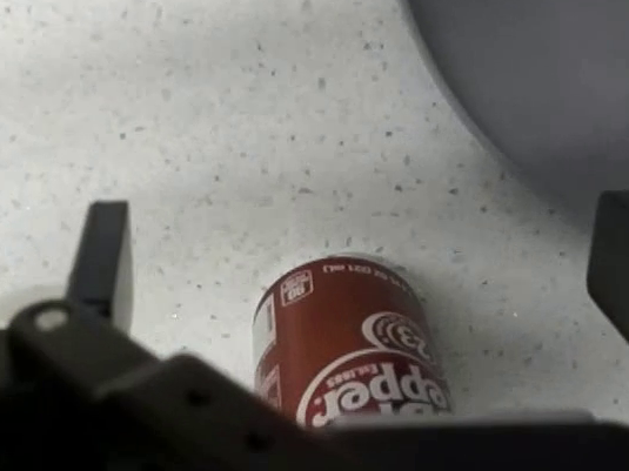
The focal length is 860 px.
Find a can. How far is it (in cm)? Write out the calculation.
Location: (346, 344)
Edge pixels: (254, 349), (427, 330)
Span in pixels = sqrt((427 - 254)**2 + (349 - 330)**2) = 174 px
Real span ~ 5.1 cm
Distance from the camera = focal length * real span / span in pixels = 860 * 5.1 / 174 = 25.2 cm
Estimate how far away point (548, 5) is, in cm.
24.1
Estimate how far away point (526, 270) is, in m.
0.282
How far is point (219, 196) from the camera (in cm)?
27.5
